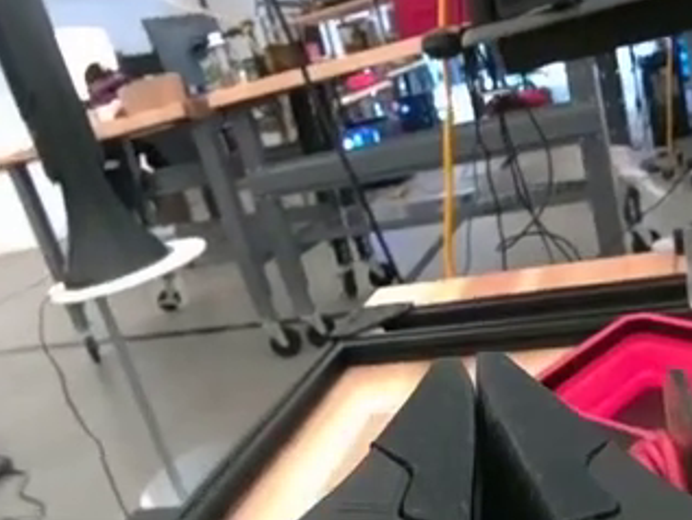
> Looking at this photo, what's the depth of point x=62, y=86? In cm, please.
approximately 169.8 cm
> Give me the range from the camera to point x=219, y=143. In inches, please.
approximately 100.0 in
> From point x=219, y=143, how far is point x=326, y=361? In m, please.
approximately 2.053 m
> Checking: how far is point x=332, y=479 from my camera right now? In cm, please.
approximately 45.2 cm
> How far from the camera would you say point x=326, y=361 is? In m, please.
approximately 0.595 m
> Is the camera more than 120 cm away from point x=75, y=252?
yes
